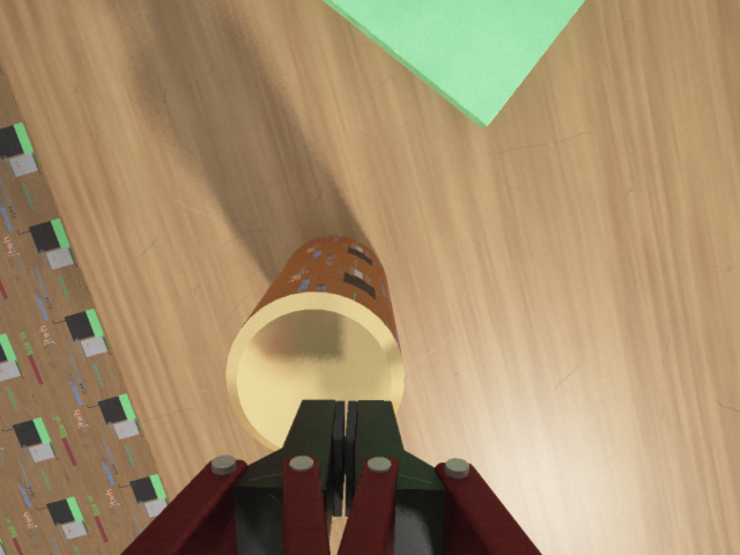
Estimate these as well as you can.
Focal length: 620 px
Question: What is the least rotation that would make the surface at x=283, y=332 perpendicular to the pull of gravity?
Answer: 0°

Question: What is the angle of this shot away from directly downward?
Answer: 11°

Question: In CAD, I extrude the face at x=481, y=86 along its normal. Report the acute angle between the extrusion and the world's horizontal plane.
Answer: 90°

